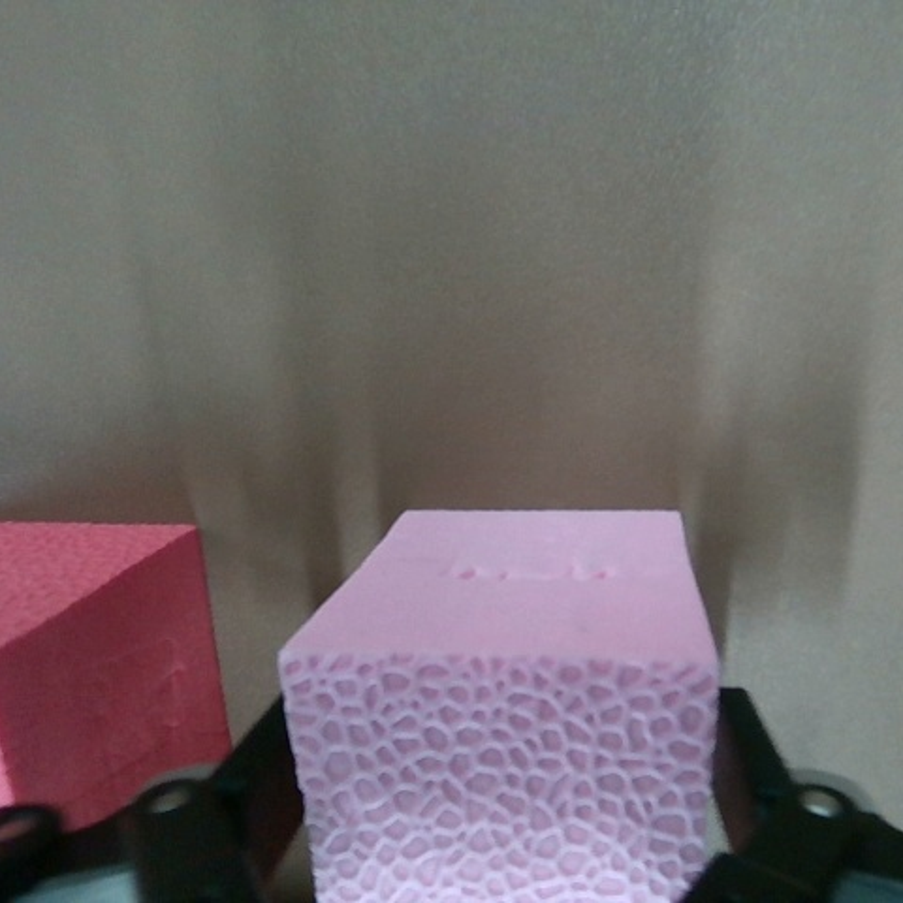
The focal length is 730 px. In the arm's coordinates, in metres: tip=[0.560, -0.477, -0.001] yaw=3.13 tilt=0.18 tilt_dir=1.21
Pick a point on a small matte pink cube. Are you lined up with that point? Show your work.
Small matte pink cube: at (501, 695)
Where the gripper would land: (520, 717)
Gap right in the image ≈ 0.006 m (measured parallel to the ground, though from here the point appears left of the landing spot)
Gap up in the image ≈ 0.041 m
Image right, in the arm's axes = (cos(yaw), sin(yaw)) = (cos(3.13), sin(3.13)) = (-1.000, 0.012)
Image up, in the arm's axes = (-sin(yaw), cos(yaw)) = (-0.012, -1.000)
Move = gap right × image right + gap up × image up = 0.006 × (-1.000, 0.012) + 0.041 × (-0.012, -1.000) = (-0.006, -0.041) m
New position = tip + move = (0.560, -0.477) + (-0.006, -0.041) = (0.554, -0.518) m
Distance to move = √((-0.006)² + (-0.041)²) = 0.041 m
Lined up (within 0.02 m)? 0.041 ≥ 0.02, so no
